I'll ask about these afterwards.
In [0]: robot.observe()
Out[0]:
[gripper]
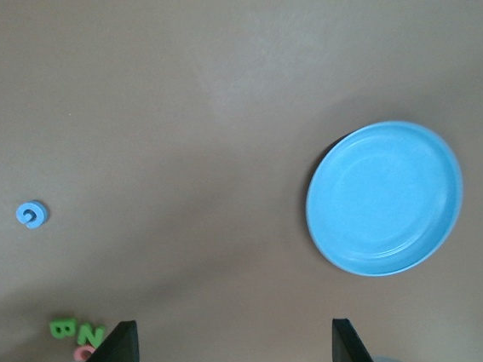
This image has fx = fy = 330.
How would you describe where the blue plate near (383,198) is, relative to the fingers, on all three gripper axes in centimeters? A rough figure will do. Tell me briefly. Travel 18 centimeters right, 4 centimeters up and 27 centimeters forward.
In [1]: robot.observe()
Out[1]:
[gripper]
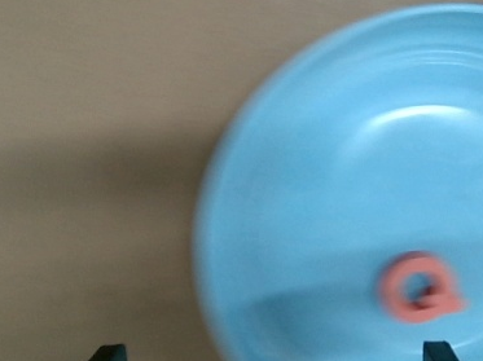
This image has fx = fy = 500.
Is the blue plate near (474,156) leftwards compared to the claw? Nope.
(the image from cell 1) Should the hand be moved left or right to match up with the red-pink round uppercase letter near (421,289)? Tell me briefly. From what I can see, right.
